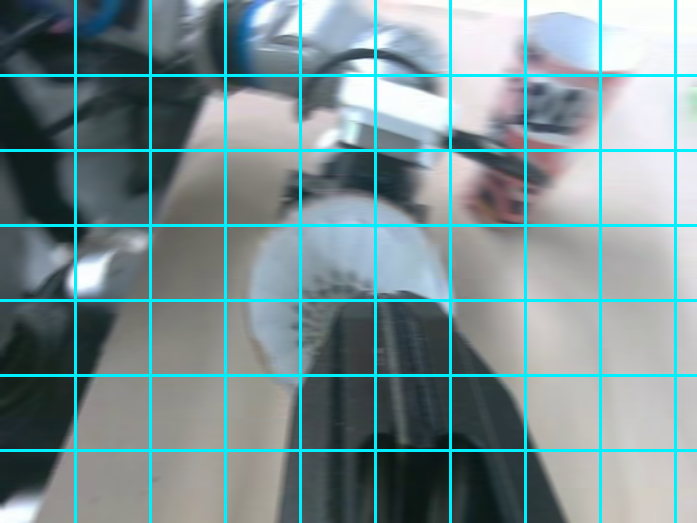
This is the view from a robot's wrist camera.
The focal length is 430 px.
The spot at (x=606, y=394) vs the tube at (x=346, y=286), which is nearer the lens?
Should be the tube at (x=346, y=286).
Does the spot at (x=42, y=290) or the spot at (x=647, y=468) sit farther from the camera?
The farther one is the spot at (x=42, y=290).
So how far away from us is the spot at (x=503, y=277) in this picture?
It's about 32.9 cm away.
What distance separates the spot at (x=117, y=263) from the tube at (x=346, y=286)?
roughly 35.8 cm
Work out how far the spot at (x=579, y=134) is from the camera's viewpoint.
27.0 cm from the camera.
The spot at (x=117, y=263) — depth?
Roughly 44.2 cm from the viewpoint.
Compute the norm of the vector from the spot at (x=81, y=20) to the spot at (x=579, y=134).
They're about 32.6 cm apart.
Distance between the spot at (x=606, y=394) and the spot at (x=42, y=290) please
Estimated: 51.5 cm.
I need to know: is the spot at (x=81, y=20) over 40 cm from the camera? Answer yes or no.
no
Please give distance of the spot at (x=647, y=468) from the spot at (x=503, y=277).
~14.9 cm
